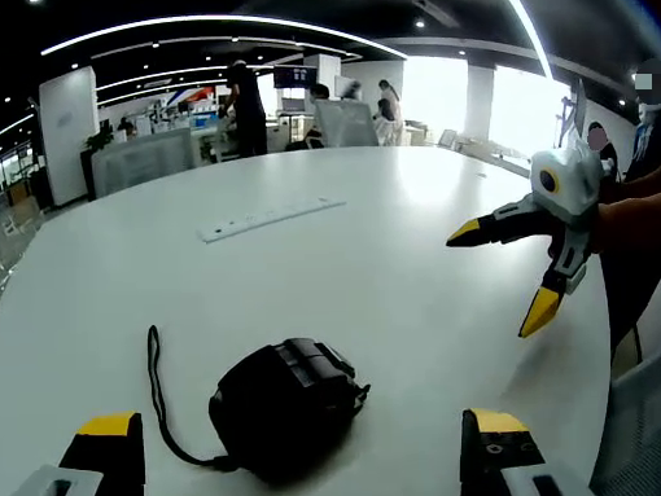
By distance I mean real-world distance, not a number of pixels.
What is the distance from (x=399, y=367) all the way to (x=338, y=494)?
0.404 ft

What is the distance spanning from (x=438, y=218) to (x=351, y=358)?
0.394 m

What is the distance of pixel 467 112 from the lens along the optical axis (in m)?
4.464

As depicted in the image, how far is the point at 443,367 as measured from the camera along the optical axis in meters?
0.220

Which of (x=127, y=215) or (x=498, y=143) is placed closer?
(x=127, y=215)

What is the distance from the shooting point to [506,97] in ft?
12.320

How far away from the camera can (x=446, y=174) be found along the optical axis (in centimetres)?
91.0

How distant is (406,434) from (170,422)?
0.182 meters

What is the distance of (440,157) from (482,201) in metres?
0.663

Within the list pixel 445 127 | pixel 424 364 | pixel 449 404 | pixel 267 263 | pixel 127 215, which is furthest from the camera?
pixel 445 127

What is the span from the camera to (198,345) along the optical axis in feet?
0.748

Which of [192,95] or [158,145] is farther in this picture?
[192,95]

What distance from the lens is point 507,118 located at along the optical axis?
12.733ft

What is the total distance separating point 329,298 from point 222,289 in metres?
0.126

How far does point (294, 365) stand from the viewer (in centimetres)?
12.5

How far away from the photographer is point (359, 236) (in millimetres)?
432

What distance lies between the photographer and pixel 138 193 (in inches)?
25.79

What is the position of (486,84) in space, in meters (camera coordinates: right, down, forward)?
(2.961, -3.196, 3.946)

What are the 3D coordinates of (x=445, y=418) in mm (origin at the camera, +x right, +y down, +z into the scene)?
(94, 132, 174)

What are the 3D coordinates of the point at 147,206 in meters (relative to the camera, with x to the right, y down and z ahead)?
(-0.436, -0.113, 0.553)

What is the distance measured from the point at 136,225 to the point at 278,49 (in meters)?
6.784

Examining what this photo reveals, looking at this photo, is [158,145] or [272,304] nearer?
[272,304]

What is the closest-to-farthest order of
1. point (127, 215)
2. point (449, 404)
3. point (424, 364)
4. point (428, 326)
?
point (449, 404), point (424, 364), point (428, 326), point (127, 215)
